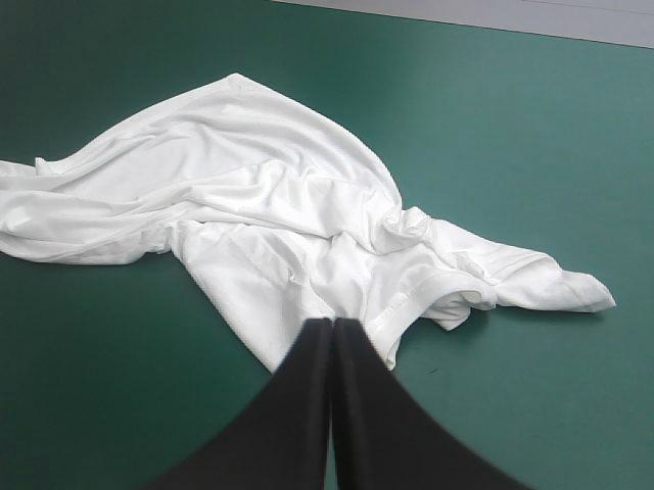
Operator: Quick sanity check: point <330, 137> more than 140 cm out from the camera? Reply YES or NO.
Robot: NO
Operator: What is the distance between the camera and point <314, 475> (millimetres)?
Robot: roughly 62 mm
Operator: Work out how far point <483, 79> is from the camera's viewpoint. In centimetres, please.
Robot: roughly 67.4 cm
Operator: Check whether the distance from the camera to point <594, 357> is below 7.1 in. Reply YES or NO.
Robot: NO
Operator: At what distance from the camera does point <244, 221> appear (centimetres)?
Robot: roughly 52.5 cm
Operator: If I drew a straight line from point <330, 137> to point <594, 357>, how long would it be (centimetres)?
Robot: roughly 35.4 cm
